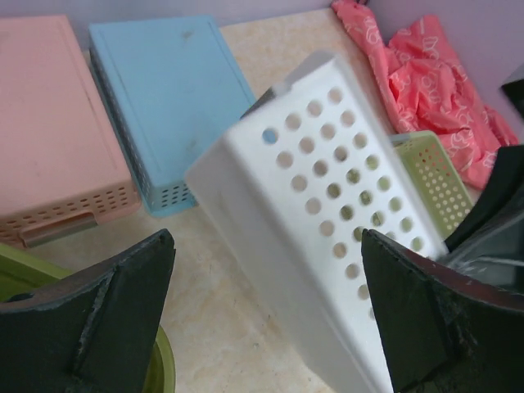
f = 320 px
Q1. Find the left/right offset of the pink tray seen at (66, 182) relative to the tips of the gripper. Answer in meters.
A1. Left 0.230 m.

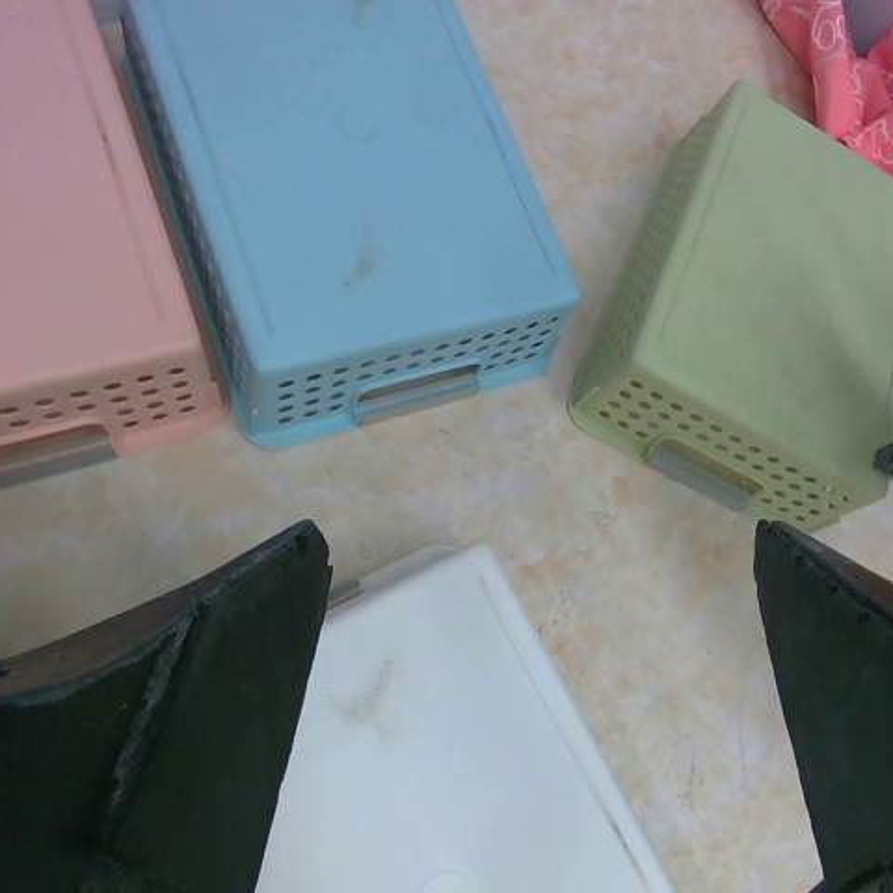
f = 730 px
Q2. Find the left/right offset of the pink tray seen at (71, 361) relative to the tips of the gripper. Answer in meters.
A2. Left 0.215 m.

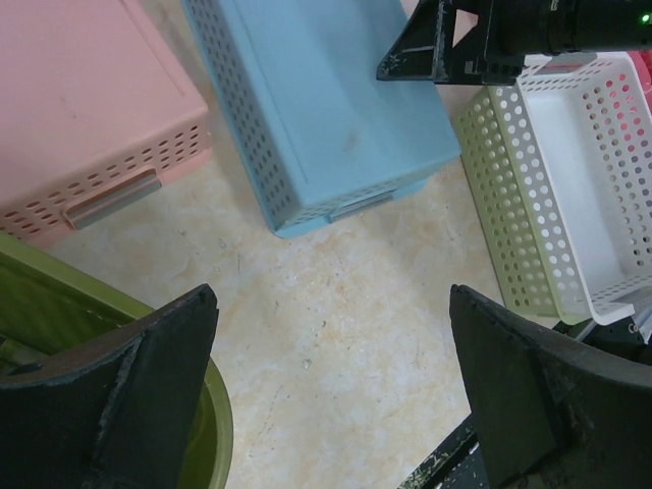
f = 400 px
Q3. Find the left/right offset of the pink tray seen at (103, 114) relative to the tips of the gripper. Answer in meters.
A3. Left 0.171 m.

